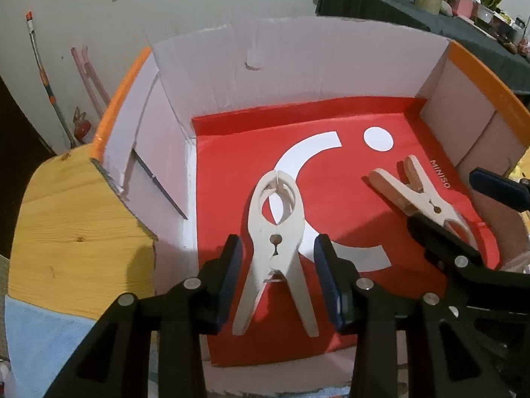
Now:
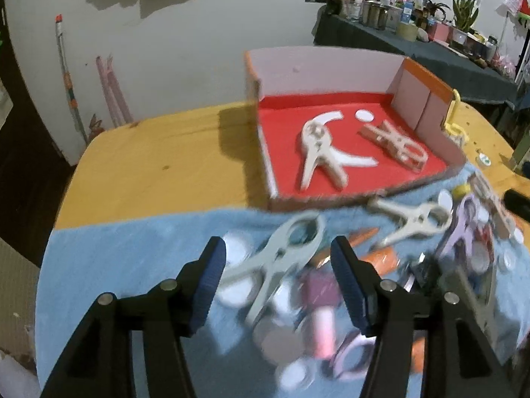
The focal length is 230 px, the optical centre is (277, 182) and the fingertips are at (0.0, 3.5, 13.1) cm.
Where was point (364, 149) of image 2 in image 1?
[371, 225]
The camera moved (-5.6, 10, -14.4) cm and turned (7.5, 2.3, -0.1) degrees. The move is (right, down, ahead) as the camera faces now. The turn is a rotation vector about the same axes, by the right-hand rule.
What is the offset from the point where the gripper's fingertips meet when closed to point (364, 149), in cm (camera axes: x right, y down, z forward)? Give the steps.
Match in image 1: (371, 225)
Lens distortion: small
Without the rotation = (371, 225) rotated by (-7.5, -2.3, 0.1) degrees = (363, 256)
Disparity in y = 256 - 149 = 107 px
Pixels from centre = 256 - 182 = 74 px
Depth = (focal length * move down - pixels from centre * move ahead) / disparity = (230 * 10 - 74 * (-14.4)) / 107 = (2300 - (-1065.6)) / 107 = 3365.6 / 107 = 31.5 cm
Right of the camera ≈ 12.5 cm
Down from the camera ≈ -4.8 cm
From the fingertips = (right, down, depth) - fingertips = (12.5, -4.8, 31.5) - (0.0, 3.5, 13.1) = (12.5, -8.3, 18.4) cm
If I closed now, would that point be between the fingertips? no
